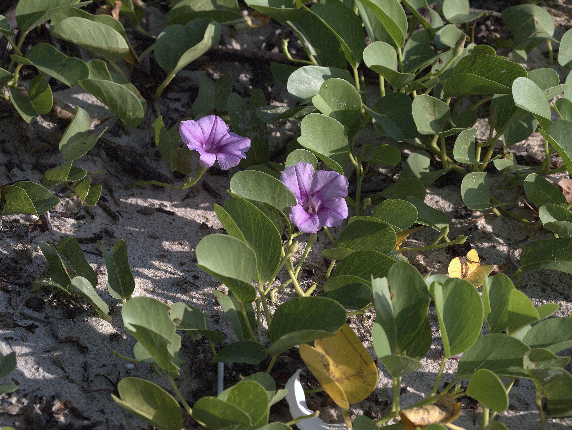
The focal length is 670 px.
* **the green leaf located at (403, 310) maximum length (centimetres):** 6.7
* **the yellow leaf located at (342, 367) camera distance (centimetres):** 48.3
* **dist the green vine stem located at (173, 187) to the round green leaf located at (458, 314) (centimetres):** 29.7
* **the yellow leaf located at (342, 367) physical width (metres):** 0.053
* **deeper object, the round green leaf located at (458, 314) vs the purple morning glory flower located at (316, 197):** purple morning glory flower
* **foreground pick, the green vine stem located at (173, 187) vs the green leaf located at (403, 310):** green leaf
